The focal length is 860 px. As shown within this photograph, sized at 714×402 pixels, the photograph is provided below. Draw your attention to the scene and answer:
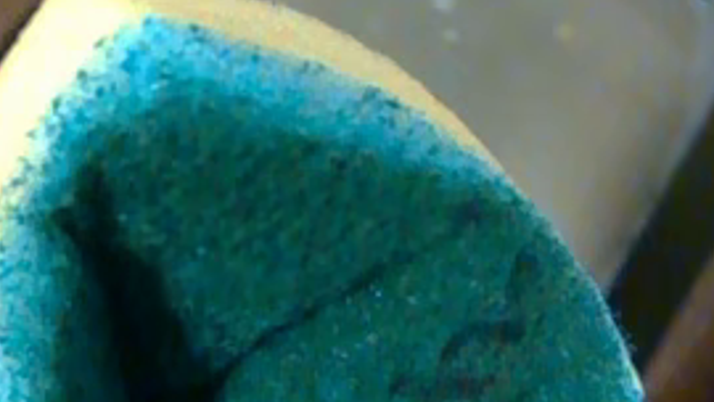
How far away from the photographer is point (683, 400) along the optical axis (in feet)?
0.953

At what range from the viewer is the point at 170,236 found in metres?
0.068

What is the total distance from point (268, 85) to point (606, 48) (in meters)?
0.260

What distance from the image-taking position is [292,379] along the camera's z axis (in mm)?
73

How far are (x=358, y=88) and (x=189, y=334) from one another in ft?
0.083

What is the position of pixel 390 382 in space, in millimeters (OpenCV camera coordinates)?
(3, 15, 74)

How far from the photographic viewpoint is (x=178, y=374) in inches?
2.93

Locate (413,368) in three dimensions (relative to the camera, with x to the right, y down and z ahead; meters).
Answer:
(0.005, 0.014, 0.074)

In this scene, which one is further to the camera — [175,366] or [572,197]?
[572,197]

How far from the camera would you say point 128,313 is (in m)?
0.070

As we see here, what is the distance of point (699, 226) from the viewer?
0.267m

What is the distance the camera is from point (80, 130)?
0.061 m

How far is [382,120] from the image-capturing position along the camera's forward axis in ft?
0.226

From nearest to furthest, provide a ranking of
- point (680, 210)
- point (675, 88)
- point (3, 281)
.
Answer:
point (3, 281) < point (680, 210) < point (675, 88)

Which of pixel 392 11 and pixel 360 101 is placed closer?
pixel 360 101

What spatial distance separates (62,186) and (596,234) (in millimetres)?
247

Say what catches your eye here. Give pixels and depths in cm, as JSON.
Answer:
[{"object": "sponge", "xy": [268, 321], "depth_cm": 7.4}]

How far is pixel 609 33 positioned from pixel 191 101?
10.47 inches
